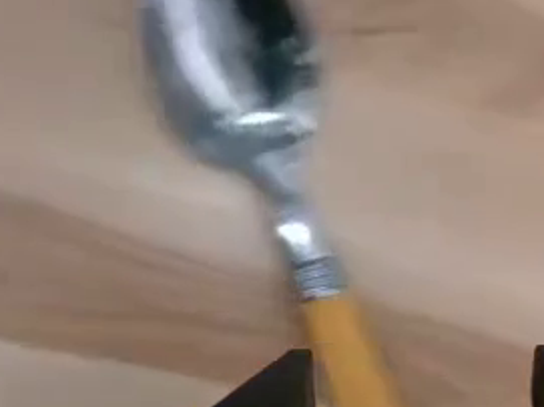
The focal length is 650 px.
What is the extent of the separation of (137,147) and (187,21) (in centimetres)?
3.3

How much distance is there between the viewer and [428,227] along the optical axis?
7.06 inches

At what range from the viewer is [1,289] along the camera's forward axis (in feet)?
0.519

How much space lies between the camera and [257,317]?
16.7 cm

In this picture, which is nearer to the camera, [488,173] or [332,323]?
[332,323]

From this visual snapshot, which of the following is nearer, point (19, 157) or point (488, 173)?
point (19, 157)

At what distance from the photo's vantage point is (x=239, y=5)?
158mm

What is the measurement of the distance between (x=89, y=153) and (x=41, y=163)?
0.011m

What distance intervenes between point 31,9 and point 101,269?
2.54 inches

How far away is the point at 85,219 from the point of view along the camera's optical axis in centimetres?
16.4

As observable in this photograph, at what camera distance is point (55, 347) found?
0.519ft

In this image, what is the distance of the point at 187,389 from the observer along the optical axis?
16.2 centimetres

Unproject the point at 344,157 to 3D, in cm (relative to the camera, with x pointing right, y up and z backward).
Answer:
(2.0, 1.2, -17.8)

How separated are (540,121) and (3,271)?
15.2cm

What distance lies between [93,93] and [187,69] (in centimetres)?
2.5

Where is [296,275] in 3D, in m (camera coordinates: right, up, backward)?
(0.007, -0.019, -0.169)

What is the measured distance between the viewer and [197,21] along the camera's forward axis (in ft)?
0.517

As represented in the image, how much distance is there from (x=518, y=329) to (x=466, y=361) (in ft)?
0.064

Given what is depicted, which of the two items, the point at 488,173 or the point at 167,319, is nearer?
the point at 167,319

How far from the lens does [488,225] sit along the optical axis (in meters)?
0.183

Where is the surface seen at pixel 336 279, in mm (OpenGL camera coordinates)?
(17, -20, -169)
